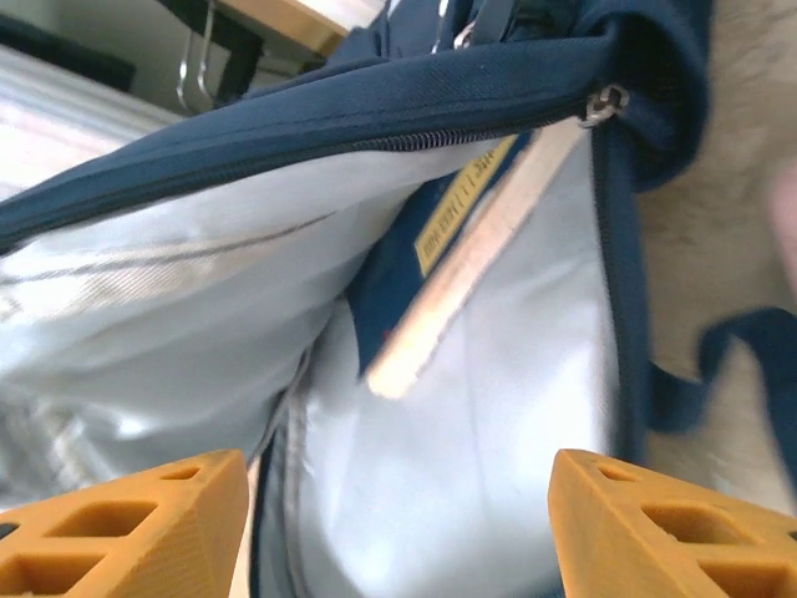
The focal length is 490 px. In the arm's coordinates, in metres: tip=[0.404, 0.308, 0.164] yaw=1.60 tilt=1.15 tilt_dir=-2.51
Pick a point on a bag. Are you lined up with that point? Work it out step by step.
Bag: at (442, 224)
Spot straight below the gripper: (722, 482)
Offset right in the image: about -0.074 m
Offset up in the image: about 0.117 m
Image right, in the arm's axes = (cos(yaw), sin(yaw)) = (cos(1.60), sin(1.60)) = (-0.029, 1.000)
Image up, in the arm's axes = (-sin(yaw), cos(yaw)) = (-1.000, -0.029)
Move = offset right * image right + offset up * image up = -0.074 * (-0.029, 1.000) + 0.117 * (-1.000, -0.029) = (-0.115, -0.077) m
Target = tip + move = (0.404, 0.308) + (-0.115, -0.077) = (0.289, 0.231) m
Distance to move = sqrt((-0.115)^2 + (-0.077)^2) = 0.138 m
Lined up (within 0.02 m)? 0.138 >= 0.02, so no
